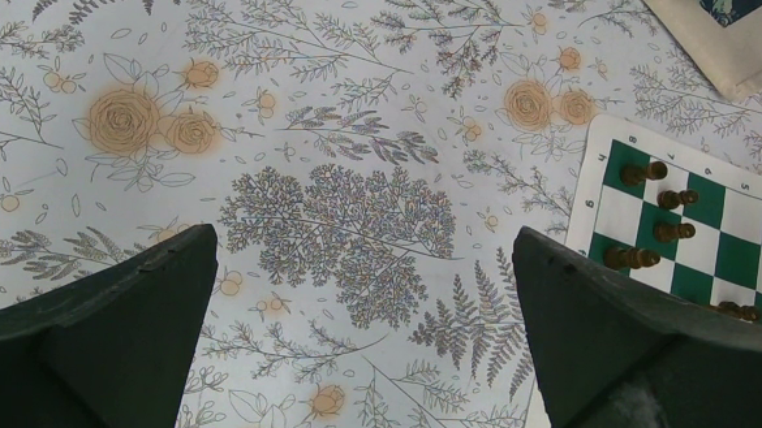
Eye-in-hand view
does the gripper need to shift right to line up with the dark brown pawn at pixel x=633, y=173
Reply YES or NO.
YES

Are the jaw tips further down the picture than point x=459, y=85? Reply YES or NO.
YES

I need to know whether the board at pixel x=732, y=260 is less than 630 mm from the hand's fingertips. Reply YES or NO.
YES

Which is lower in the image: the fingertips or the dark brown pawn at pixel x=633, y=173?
The fingertips

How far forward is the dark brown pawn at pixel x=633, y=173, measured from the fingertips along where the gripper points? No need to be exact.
Roughly 166 mm

